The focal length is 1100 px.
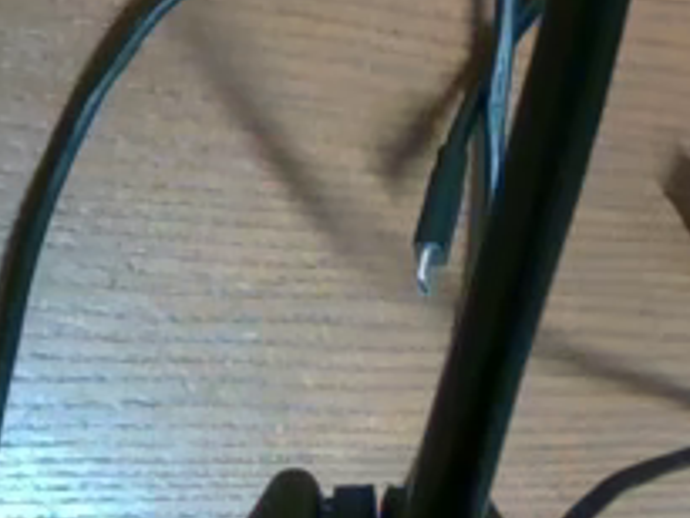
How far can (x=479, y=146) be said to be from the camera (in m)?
0.241

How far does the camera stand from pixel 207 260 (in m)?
0.222

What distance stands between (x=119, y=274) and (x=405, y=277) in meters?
0.062

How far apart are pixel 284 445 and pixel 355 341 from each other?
27 millimetres

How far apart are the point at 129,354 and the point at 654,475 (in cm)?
14.1

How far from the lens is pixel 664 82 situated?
0.841 feet

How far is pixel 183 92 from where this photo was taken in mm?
212

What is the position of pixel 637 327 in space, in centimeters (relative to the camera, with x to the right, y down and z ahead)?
(7.2, 1.7, 27.0)

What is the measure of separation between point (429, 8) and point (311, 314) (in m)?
0.069

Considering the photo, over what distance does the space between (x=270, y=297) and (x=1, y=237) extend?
0.055m

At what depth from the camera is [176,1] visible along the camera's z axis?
0.678 feet

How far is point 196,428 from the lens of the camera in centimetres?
23.0

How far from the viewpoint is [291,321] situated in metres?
0.232

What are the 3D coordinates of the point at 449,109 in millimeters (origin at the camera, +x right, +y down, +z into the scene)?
(23, -33, 235)

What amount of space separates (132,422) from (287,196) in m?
0.055

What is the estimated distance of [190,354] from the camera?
0.225m

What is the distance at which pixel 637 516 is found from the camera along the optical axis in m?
0.283

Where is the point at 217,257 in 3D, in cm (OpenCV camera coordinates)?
(-2.6, -0.1, 22.3)
